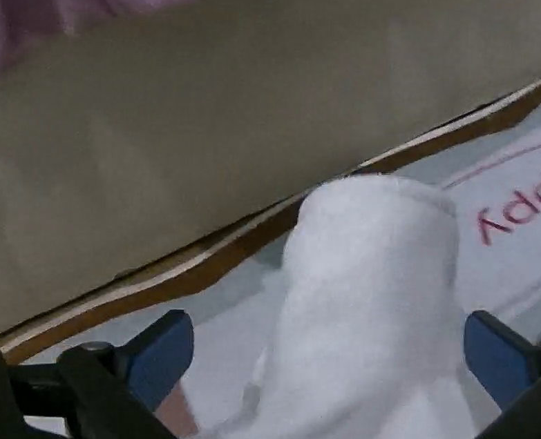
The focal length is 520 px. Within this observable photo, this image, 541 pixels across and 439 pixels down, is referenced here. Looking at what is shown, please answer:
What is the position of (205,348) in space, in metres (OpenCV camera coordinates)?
(-0.041, 0.081, 0.312)

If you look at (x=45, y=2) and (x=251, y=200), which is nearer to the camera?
(x=45, y=2)

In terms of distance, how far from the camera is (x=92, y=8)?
195 mm

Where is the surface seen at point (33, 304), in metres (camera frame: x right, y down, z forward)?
(-0.160, 0.057, 0.315)

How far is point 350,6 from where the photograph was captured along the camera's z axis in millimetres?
236

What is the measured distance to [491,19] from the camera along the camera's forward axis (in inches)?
10.33

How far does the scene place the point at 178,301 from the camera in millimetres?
336

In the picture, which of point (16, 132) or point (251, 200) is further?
point (251, 200)

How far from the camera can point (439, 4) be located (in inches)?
9.73

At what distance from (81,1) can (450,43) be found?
19.9cm

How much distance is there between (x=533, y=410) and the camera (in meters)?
0.069

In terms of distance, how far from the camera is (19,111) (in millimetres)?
220

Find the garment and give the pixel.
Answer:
(371, 295)

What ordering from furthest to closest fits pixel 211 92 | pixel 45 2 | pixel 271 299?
pixel 271 299
pixel 211 92
pixel 45 2

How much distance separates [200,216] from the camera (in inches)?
12.13

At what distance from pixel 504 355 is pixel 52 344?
12.34 inches

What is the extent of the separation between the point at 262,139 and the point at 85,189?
102 millimetres

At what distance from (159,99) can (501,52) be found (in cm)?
20.7
